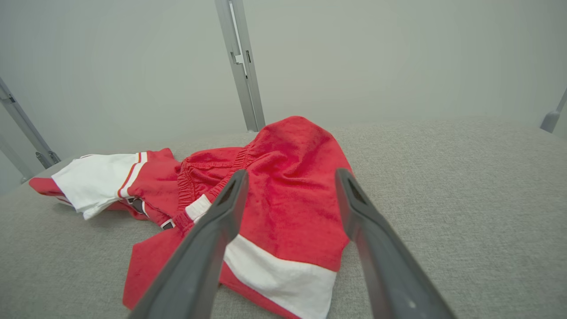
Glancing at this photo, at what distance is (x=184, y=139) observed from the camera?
852 mm

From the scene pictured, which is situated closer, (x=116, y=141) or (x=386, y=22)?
(x=386, y=22)

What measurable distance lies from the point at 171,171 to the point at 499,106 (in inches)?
36.12

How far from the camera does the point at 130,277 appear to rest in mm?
178

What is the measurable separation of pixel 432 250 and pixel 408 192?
7.5cm

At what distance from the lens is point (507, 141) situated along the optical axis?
317mm

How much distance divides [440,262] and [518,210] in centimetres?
11.6

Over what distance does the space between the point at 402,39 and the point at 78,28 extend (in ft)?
3.31

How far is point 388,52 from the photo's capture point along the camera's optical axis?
2.034ft

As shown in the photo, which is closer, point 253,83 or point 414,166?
point 414,166

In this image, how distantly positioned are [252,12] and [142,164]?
1.749 ft

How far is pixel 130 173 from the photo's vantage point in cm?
27.7

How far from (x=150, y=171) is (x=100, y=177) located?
0.07 meters

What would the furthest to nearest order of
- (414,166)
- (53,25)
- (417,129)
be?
(53,25), (417,129), (414,166)

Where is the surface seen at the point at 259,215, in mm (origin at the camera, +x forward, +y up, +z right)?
(183, -49, -19)

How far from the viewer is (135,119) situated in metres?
0.83

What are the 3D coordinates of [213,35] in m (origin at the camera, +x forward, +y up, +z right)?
(0.650, 0.368, -0.209)

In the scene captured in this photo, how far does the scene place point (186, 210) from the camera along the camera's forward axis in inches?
7.49

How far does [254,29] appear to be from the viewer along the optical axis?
0.63 meters

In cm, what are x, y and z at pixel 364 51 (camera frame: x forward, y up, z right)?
(62.5, 30.8, 23.4)

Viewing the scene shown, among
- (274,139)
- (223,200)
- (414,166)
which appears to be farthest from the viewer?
(414,166)

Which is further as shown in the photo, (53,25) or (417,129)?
(53,25)

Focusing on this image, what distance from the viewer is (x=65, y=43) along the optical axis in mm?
705
